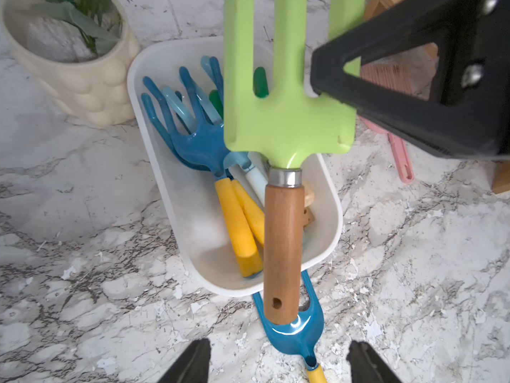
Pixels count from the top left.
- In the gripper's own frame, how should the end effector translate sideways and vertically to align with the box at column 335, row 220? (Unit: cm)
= 6.2 right; 3.1 down
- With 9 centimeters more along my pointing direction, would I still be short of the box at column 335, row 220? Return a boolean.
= True
